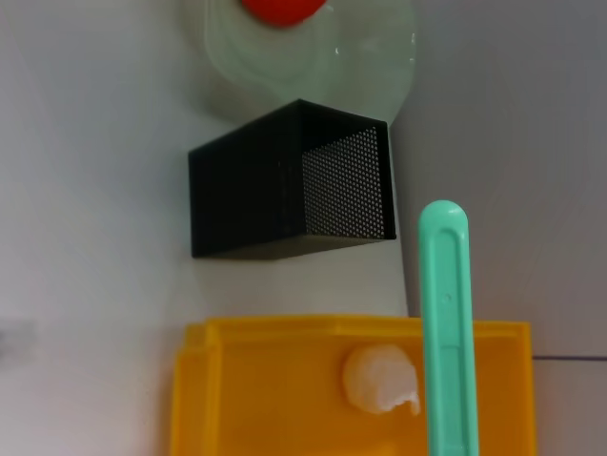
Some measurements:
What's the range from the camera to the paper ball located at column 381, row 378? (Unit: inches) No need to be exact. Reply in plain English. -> It's about 16 inches away.
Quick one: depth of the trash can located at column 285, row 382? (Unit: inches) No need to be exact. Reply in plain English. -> It's 16 inches away.
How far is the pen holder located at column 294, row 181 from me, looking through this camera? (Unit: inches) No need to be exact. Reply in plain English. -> Estimated at 12 inches.
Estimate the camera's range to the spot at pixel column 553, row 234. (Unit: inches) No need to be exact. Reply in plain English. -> About 16 inches from the camera.
